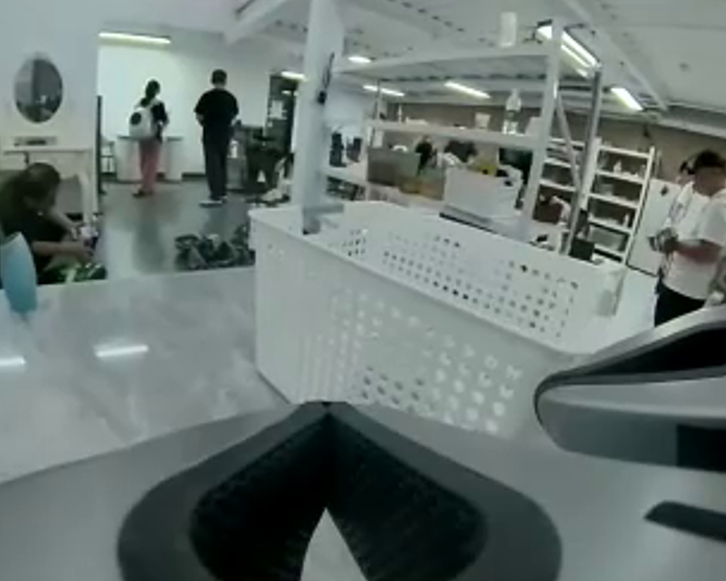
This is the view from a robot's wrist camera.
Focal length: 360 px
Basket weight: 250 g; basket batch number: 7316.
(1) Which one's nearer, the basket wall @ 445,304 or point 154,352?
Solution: The basket wall @ 445,304.
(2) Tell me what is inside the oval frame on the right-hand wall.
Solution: The oval frame is on the left.
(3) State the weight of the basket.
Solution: The basket weighs 250 g.
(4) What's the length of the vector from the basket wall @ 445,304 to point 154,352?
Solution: Around 0.405m.
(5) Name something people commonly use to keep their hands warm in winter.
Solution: Gloves or mittens
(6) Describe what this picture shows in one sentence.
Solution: A gripper's dark jaws point toward a white perforated basket on a pale, shiny surface, with several people and shelves in the large room behind it.
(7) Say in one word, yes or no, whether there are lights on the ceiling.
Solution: Yes
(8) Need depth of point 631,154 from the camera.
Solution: Around 4.945m.
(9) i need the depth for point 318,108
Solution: Around 2.753m.
